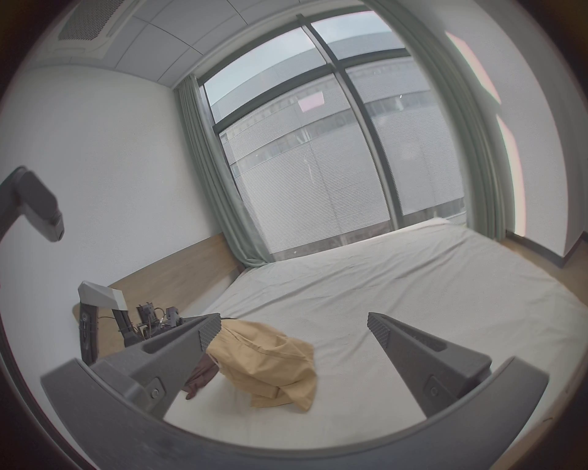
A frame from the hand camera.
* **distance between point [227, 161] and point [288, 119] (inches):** 31.1
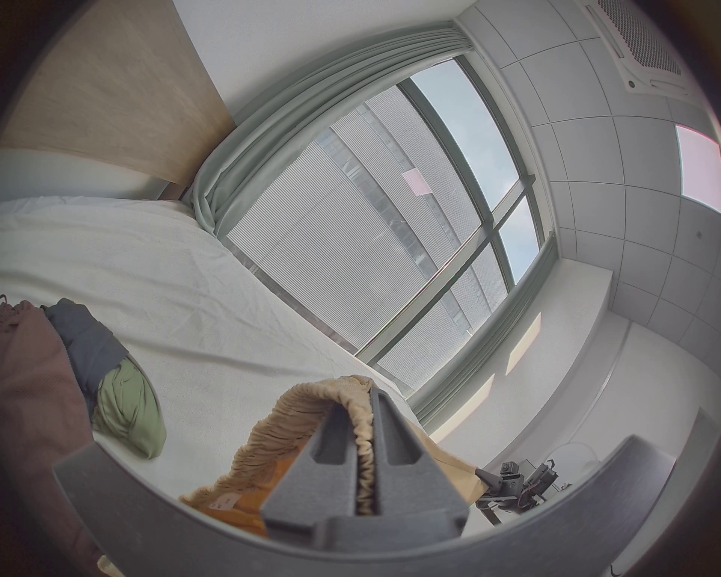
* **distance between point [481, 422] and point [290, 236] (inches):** 90.7
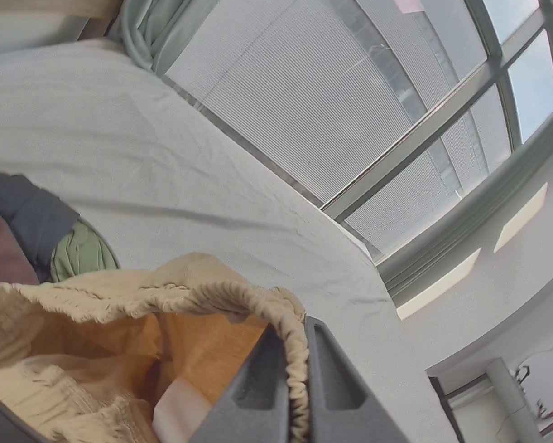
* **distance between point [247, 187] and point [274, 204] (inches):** 5.5
